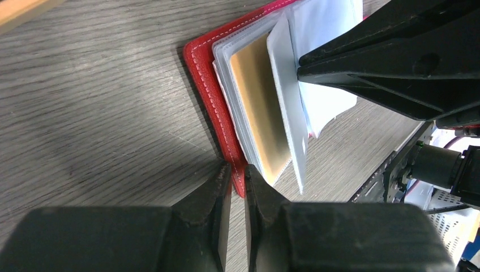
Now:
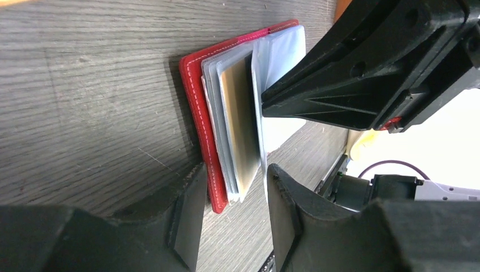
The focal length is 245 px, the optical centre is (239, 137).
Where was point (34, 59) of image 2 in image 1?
[61, 63]
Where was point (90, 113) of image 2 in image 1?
[118, 105]
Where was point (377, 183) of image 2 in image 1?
[471, 156]
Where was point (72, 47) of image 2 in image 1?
[92, 45]
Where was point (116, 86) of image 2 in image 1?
[140, 76]
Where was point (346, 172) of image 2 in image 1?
[429, 141]
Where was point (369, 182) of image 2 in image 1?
[461, 154]
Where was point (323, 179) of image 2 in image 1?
[396, 150]
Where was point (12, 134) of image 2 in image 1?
[55, 130]
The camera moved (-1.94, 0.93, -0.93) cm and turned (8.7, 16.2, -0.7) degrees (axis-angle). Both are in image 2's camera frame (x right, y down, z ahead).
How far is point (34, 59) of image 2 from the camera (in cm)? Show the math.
Match in image 1: (61, 63)
Lens distortion: small
Without the rotation = (61, 63) rotated by (-8.7, -16.2, 0.7) degrees = (-63, 83)
Shift in x = -63 - 34 = -97 px
Pixels from centre = -63 - 239 = -302 px
Depth = (focal length * move right - pixels from centre * move ahead) / shift = (245 * (-1.94) - (-302) * (-0.93)) / (-97) = (-475.3 - 280.86) / (-97) = -756.16 / (-97) = 7.8 cm
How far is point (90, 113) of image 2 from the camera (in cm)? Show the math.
Match in image 1: (118, 105)
Lens distortion: small
Without the rotation = (118, 105) rotated by (-8.7, -16.2, 0.7) degrees = (17, 138)
Shift in x = 17 - 90 = -73 px
Pixels from centre = 17 - 239 = -222 px
Depth = (focal length * move right - pixels from centre * move ahead) / shift = (245 * (-1.94) - (-222) * (-0.93)) / (-73) = (-475.3 - 206.46) / (-73) = -681.76 / (-73) = 9.3 cm
